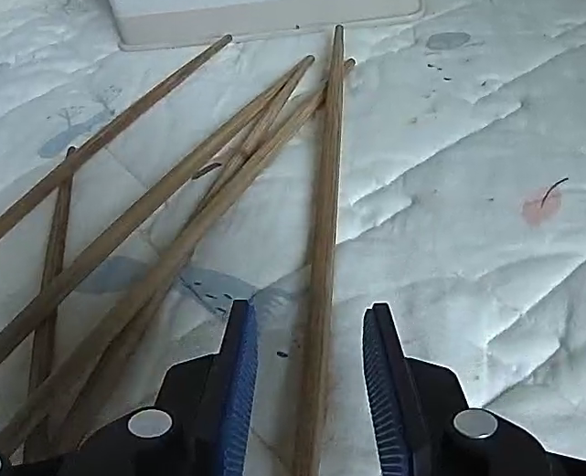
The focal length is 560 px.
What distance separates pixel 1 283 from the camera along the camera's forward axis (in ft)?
0.684

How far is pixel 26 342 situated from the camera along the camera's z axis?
18.5cm

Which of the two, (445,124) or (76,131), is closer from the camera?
(445,124)

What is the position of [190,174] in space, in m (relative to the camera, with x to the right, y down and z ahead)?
(-0.043, -0.026, 0.232)

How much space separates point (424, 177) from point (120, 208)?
123mm

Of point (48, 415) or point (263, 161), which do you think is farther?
point (263, 161)

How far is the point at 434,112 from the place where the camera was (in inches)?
9.11

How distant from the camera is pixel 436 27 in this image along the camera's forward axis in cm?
28.4

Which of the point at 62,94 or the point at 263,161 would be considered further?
the point at 62,94

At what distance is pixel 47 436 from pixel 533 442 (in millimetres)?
141

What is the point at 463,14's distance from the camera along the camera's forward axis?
0.291 metres

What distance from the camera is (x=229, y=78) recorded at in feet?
0.925

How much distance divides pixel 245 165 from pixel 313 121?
39 mm

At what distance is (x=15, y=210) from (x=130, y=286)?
3.38 inches

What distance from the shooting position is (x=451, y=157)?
211mm

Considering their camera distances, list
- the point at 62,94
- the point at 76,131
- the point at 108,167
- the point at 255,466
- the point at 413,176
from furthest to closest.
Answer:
1. the point at 62,94
2. the point at 76,131
3. the point at 108,167
4. the point at 413,176
5. the point at 255,466

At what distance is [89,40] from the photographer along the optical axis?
1.168 ft

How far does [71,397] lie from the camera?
0.166 metres

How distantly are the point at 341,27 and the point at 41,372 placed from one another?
0.224 meters

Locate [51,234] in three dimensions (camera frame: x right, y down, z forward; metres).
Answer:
(-0.100, 0.000, 0.219)

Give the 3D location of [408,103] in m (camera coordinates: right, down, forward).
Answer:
(0.051, -0.059, 0.240)

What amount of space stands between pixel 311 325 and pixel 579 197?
0.105m

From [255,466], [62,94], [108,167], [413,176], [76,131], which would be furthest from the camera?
[62,94]
